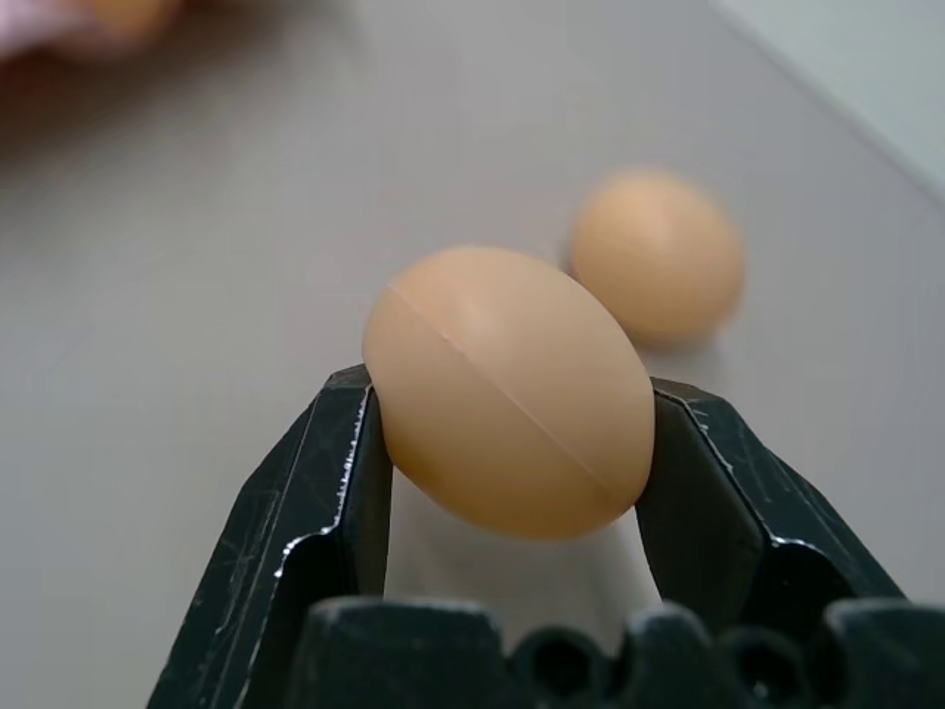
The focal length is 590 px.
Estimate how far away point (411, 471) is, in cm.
8.3
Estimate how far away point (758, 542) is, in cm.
6.1
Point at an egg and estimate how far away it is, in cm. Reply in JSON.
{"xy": [513, 387], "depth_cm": 7.6}
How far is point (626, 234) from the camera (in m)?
0.13
